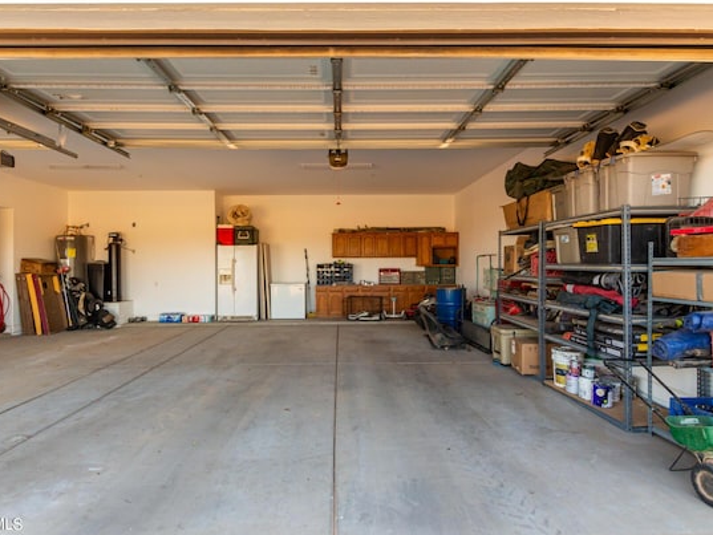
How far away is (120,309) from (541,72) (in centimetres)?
888

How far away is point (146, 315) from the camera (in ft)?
29.2

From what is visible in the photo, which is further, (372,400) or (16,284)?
(16,284)

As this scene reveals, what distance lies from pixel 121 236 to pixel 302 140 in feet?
22.0

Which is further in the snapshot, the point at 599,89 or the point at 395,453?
the point at 599,89

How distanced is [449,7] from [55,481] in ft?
10.2

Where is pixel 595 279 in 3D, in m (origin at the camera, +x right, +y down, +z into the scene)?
(2.09, 0.10, 3.40)

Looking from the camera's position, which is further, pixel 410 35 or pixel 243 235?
pixel 243 235

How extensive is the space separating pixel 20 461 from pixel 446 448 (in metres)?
2.75

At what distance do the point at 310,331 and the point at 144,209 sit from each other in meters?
4.94

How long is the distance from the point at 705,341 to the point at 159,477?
342cm

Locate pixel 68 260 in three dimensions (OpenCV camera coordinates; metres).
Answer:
(-6.02, -0.14, 8.05)

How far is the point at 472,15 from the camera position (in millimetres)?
1418

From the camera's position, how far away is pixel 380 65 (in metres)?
2.67

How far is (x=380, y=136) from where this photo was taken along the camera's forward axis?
4.13 m

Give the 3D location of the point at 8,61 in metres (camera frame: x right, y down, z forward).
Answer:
(-2.28, -1.35, 2.52)

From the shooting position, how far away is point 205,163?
6.53 m

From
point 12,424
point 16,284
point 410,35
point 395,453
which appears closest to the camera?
point 410,35

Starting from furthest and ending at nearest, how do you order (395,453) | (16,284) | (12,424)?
(16,284), (12,424), (395,453)

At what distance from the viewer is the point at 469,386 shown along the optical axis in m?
3.96

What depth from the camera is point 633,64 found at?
2.65m

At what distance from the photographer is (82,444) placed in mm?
2695

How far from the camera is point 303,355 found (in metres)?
5.44
